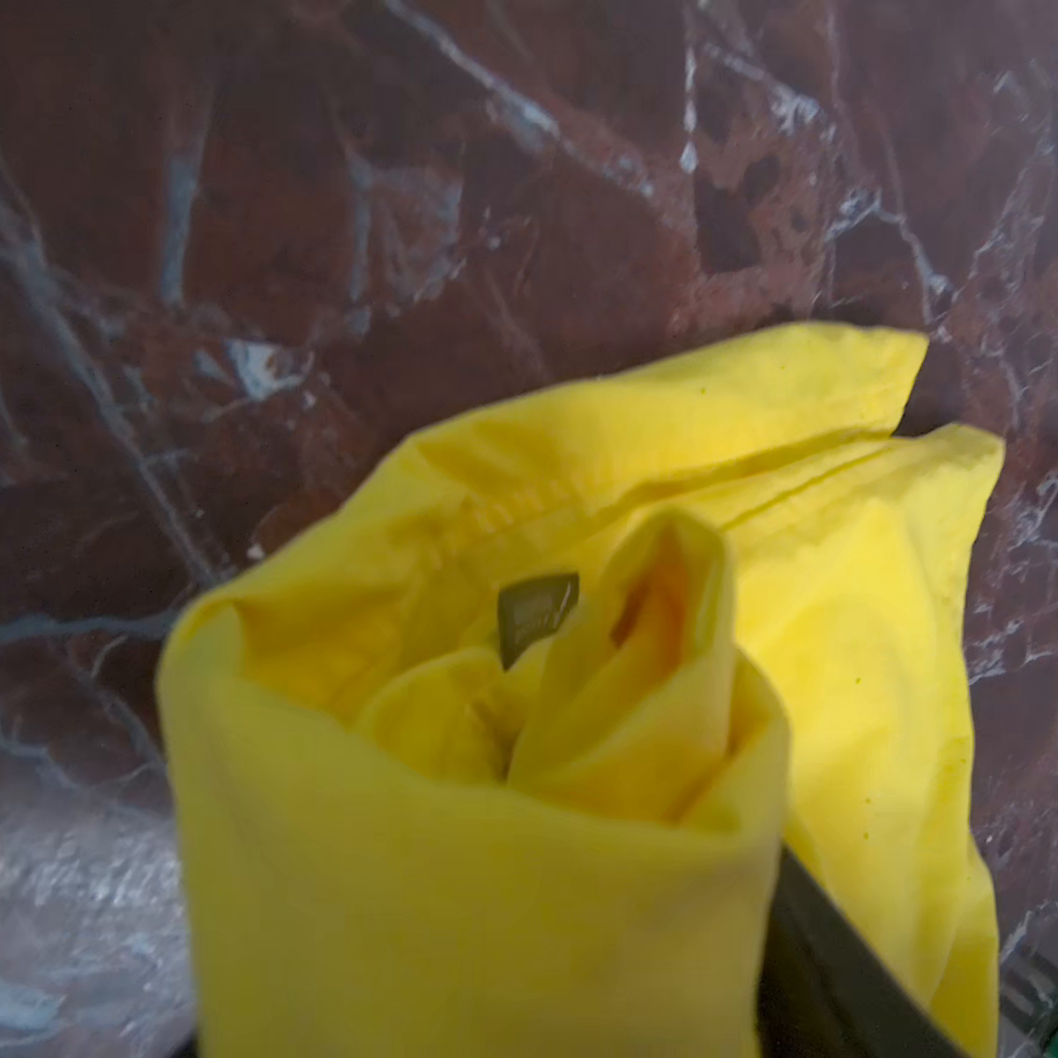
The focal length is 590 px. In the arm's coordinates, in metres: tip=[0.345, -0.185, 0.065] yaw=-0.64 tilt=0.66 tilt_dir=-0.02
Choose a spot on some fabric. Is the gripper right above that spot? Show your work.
Fabric: pixel (368, 916)
Where the gripper would land: (444, 733)
Error right in the image ~ -0.036 m
Error up in the image ~ 0.020 m (as if seen from straight overhead; perspective puts the point's pixel below the landing spot)
Image right, in the arm's axes = (cos(yaw), sin(yaw)) = (cos(-0.64), sin(-0.64)) = (0.802, -0.597)
Image up, in the arm's axes = (-sin(yaw), cos(yaw)) = (0.597, 0.802)
Move = error right * image right + error up * image up = -0.036 * (0.802, -0.597) + 0.020 * (0.597, 0.802) = (-0.017, 0.038) m
New position = tip + move = (0.345, -0.185) + (-0.017, 0.038) = (0.328, -0.147) m
Length of the move = sqrt((-0.017)**2 + 0.038**2) = 0.042 m
Lined up (within 0.02 m)? 0.042 >= 0.02, so no
